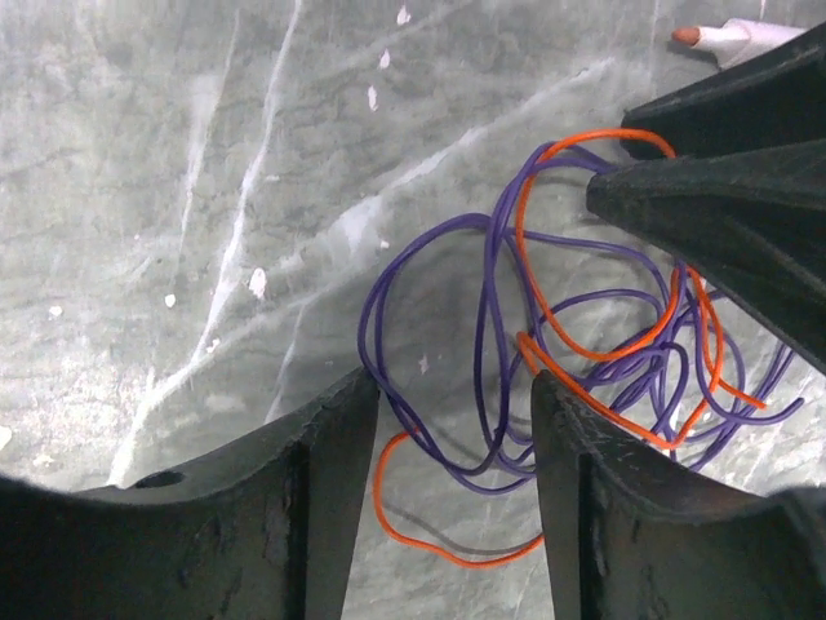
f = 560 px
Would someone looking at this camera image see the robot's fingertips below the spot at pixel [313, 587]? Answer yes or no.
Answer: No
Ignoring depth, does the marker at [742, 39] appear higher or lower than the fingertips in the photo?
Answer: Higher
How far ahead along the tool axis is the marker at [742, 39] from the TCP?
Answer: Approximately 0.073 metres
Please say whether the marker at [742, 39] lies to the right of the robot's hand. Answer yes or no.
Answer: Yes
